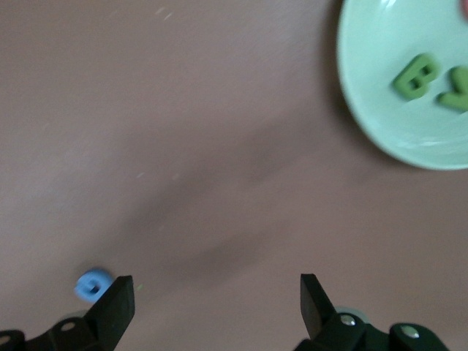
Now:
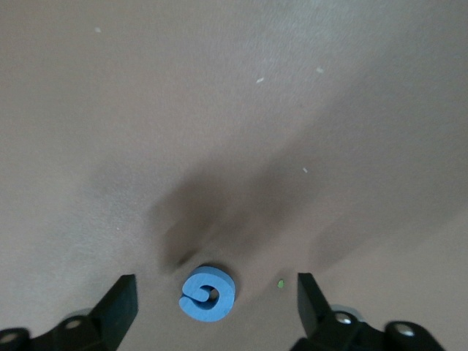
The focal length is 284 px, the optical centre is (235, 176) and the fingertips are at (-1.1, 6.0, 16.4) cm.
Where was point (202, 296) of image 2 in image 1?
[90, 287]
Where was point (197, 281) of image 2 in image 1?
[88, 278]
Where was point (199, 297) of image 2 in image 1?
[88, 287]
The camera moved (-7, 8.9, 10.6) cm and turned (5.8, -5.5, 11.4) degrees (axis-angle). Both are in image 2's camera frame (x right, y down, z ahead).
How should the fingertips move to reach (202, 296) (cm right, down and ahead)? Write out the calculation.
In image 1: (90, 287)
Lens distortion: small
With the camera's turn undone = (90, 287) rotated by (-5.8, 5.5, -11.4) degrees = (144, 341)
Shift in x = 144 - 202 = -58 px
Pixels from centre = 144 - 235 = -91 px
Depth = (focal length · move right - pixels from centre · move ahead) / shift = (284 · (-7) - (-91) · 10.6) / (-58) = (-1988 - (-964.6)) / (-58) = -1023.4 / (-58) = 17.6 cm
Right of the camera = (x - centre x) · depth / focal length = (202 - 235) · 17.6 / 284 = -2.0 cm
Down from the camera = (y - centre y) · depth / focal length = (296 - 176) · 17.6 / 284 = 7.4 cm
Offset = (right, down, depth) - fingertips = (-2.0, 7.4, 17.6) - (-1.1, 6.0, 16.4) = (-0.9, 1.4, 1.2) cm
Between the fingers? maybe
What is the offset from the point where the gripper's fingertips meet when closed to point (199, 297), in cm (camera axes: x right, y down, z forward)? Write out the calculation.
In image 1: (88, 287)
Lens distortion: small
With the camera's turn undone = (88, 287) rotated by (-5.8, 5.5, -11.4) degrees = (142, 341)
Shift in x = 142 - 199 = -57 px
Pixels from centre = 142 - 235 = -93 px
Depth = (focal length · move right - pixels from centre · move ahead) / shift = (284 · (-7) - (-93) · 10.6) / (-57) = (-1988 - (-985.8)) / (-57) = -1002.2 / (-57) = 17.6 cm
Right of the camera = (x - centre x) · depth / focal length = (199 - 235) · 17.6 / 284 = -2.2 cm
Down from the camera = (y - centre y) · depth / focal length = (297 - 176) · 17.6 / 284 = 7.5 cm
Offset = (right, down, depth) - fingertips = (-2.2, 7.5, 17.6) - (-1.1, 6.0, 16.4) = (-1.1, 1.5, 1.2) cm
Between the fingers? maybe
